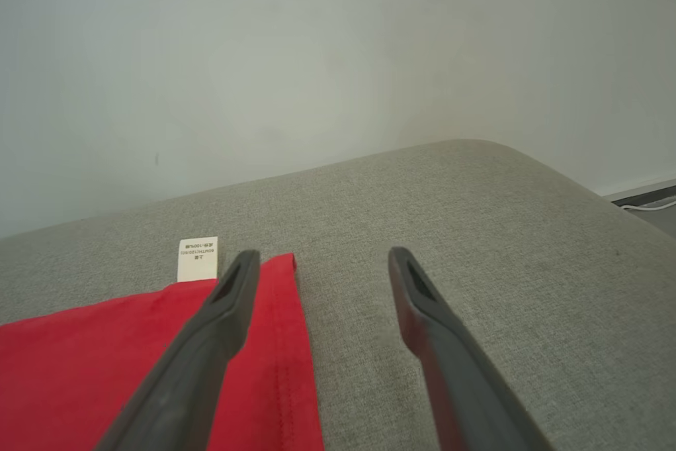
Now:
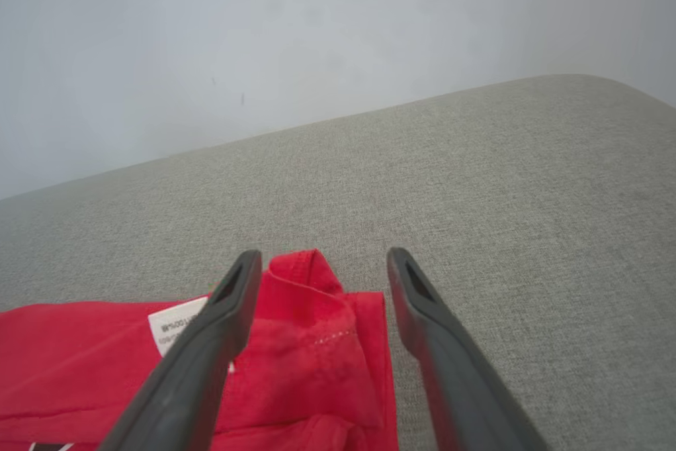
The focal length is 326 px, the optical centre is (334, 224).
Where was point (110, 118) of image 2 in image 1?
out of view
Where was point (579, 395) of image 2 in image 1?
out of view
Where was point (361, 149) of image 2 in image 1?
[281, 221]
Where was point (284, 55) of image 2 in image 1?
[197, 113]
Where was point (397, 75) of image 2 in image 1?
[315, 134]
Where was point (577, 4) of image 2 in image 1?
[468, 76]
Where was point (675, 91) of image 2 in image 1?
[550, 146]
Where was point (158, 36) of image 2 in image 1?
[47, 90]
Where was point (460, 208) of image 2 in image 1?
[385, 290]
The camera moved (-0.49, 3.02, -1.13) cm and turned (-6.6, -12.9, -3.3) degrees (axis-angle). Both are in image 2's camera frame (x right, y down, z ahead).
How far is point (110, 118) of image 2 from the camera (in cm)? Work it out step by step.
Match in image 1: out of view, so can't triangulate
Depth by eye ≈ 50.9 cm
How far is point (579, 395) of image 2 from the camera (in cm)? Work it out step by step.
Match in image 1: out of view, so can't triangulate
Depth by eye ≈ 12.0 cm
